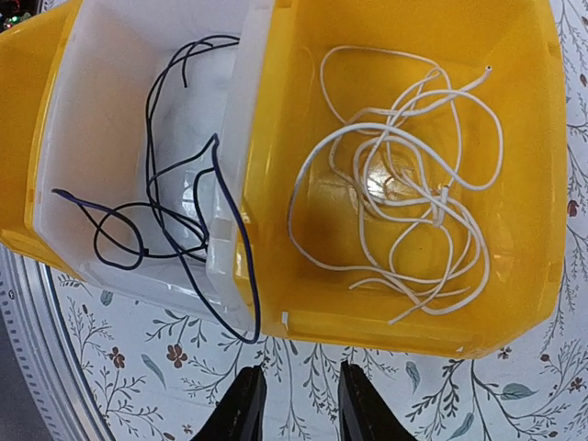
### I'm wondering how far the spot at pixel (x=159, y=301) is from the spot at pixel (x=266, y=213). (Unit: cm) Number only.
9.2

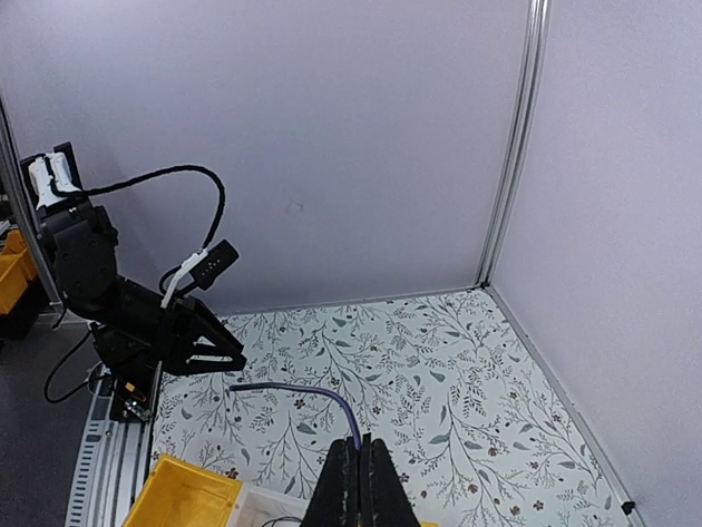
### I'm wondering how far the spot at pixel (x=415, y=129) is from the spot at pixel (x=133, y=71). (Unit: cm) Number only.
51.7

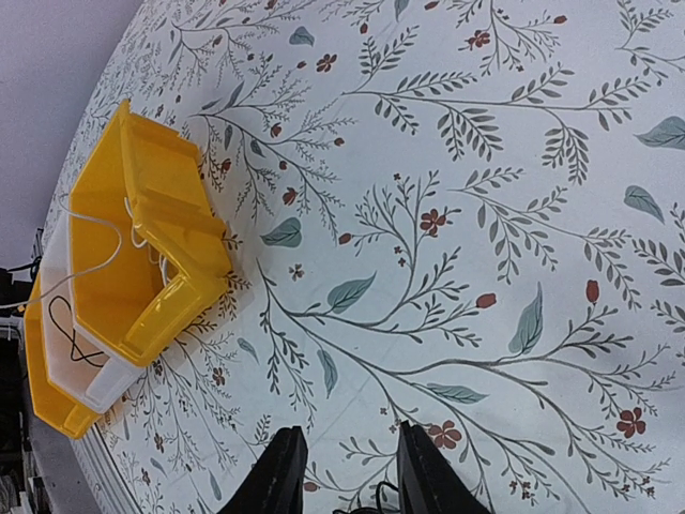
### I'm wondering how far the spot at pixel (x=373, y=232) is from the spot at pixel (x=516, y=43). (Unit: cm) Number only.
13.7

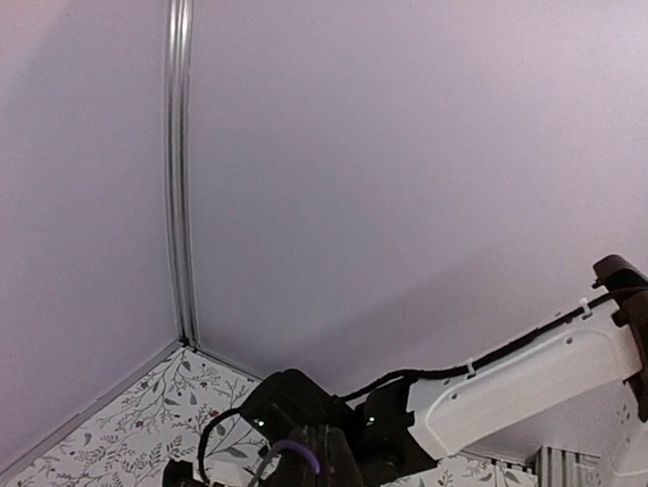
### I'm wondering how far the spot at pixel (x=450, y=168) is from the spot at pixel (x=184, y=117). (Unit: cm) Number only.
43.5

